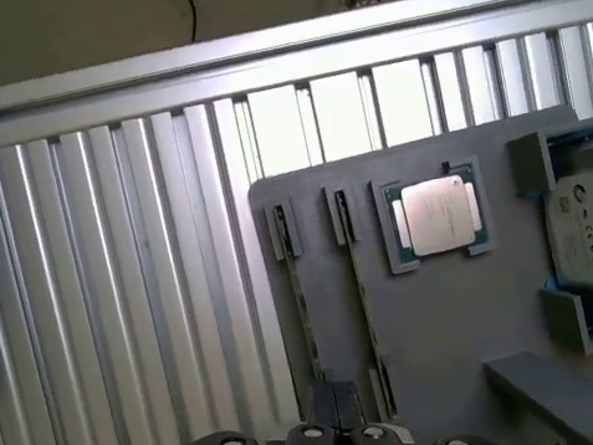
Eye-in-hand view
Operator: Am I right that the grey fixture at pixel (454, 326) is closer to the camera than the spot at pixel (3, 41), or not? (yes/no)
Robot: yes
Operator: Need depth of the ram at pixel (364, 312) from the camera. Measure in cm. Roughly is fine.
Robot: 29 cm or so.
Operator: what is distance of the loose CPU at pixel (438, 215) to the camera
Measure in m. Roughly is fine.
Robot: 0.29 m, roughly.
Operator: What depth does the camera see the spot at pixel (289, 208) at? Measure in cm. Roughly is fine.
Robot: Estimated at 28 cm.
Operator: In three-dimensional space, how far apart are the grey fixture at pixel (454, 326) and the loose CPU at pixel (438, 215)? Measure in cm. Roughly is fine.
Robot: They're about 7 cm apart.
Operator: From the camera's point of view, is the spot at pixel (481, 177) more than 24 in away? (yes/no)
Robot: no
